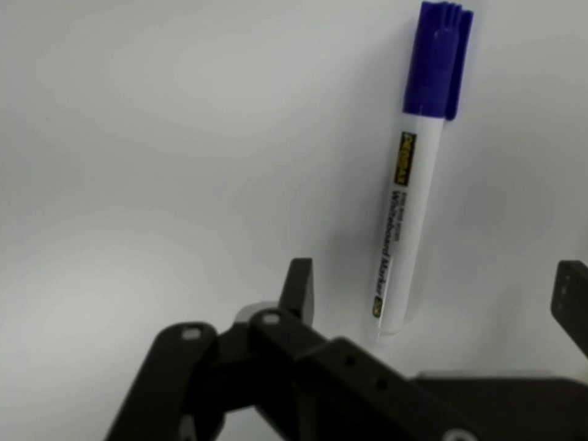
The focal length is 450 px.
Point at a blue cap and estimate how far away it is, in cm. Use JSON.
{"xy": [443, 22], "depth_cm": 15.2}
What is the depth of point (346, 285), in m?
0.20
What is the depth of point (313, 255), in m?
0.19
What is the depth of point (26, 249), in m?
0.20
